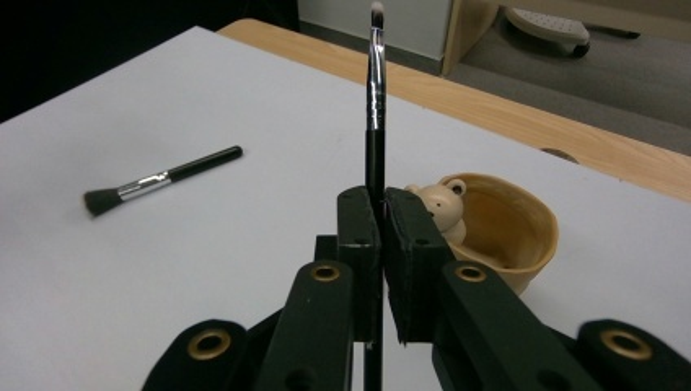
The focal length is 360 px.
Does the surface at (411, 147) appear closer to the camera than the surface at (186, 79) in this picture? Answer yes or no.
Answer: yes
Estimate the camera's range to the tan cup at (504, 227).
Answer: Maybe 9.4 inches.
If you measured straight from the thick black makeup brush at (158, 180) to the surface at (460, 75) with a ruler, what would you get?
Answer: About 58.0 inches, straight-line.
